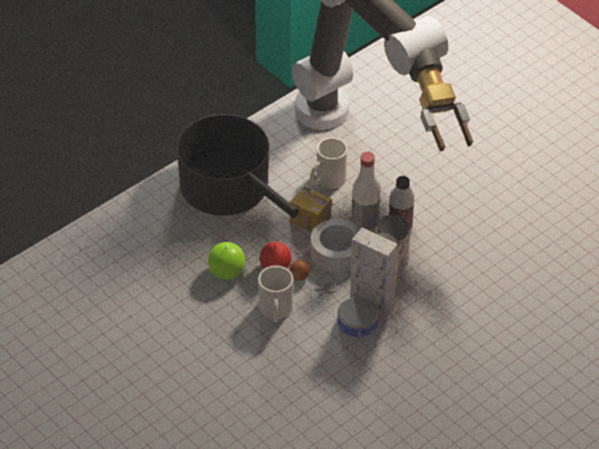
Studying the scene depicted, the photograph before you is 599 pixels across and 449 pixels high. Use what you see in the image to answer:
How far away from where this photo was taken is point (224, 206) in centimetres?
458.1

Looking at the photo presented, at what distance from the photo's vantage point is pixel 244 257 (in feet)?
14.646

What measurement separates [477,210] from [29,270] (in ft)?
3.187

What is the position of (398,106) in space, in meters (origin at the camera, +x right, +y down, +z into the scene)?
(0.224, -0.269, 4.838)

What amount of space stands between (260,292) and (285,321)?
8.6cm

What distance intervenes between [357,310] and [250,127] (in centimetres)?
52.6

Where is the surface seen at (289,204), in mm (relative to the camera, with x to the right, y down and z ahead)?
(-20, -42, 4433)

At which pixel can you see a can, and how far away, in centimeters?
[357,316], 436.6 centimeters

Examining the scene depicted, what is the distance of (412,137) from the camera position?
477.0 cm

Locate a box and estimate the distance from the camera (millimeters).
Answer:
(373,269), 4334 millimeters

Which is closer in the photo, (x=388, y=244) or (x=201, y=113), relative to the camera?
(x=388, y=244)

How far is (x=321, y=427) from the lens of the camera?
421.5cm

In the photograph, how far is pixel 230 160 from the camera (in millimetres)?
4712

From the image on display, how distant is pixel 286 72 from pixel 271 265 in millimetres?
1813

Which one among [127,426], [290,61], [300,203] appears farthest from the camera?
[290,61]

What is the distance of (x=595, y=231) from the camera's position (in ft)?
15.019

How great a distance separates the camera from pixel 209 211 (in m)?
4.602

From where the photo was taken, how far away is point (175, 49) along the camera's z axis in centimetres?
633.2

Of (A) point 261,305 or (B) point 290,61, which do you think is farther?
(B) point 290,61
